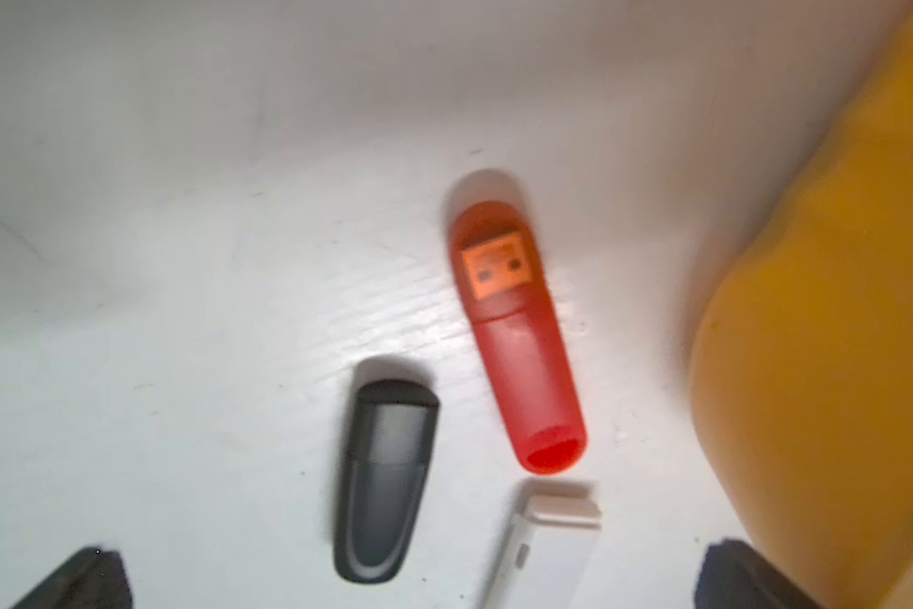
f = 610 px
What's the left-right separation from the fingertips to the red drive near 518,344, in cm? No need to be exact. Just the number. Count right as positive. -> 2
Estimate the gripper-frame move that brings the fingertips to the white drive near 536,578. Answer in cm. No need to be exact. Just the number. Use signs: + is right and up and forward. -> 3, -6, 4
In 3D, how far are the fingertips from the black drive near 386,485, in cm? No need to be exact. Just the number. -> 4
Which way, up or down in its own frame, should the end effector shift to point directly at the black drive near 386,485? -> down
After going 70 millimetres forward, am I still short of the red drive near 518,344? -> No
